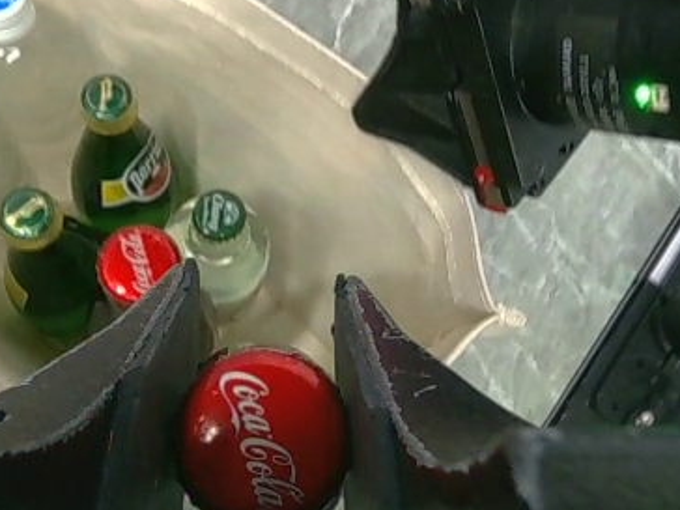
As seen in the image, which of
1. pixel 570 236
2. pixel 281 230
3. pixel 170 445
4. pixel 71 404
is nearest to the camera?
pixel 71 404

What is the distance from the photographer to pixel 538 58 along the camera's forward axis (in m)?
0.205

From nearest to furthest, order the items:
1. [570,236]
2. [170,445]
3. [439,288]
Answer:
[170,445] → [439,288] → [570,236]

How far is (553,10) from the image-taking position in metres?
0.198

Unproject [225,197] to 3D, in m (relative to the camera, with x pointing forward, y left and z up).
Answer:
(0.374, 0.059, 0.030)

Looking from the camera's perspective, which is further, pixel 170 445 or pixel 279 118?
pixel 279 118

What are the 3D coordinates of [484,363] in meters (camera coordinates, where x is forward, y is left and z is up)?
(0.553, -0.106, -0.079)

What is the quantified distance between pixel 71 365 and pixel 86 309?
0.343 metres

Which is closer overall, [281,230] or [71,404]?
[71,404]

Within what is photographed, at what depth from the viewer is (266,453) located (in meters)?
0.107

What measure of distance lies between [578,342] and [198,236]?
0.332 metres

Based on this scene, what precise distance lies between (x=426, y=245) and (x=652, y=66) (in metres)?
0.154

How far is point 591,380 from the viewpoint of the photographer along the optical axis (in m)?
0.561

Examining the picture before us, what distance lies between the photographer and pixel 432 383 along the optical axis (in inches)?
3.59

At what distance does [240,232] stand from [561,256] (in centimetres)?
31.5

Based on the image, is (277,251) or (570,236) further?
(570,236)

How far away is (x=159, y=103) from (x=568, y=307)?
0.345 metres

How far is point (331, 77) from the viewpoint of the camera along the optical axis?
0.315m

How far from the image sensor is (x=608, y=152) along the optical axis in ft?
2.058

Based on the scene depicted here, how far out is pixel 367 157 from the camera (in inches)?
13.22

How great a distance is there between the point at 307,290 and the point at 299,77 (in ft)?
0.666

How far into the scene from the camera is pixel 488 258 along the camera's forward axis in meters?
0.577

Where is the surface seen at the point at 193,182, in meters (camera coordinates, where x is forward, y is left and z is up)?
(0.494, 0.100, 0.050)
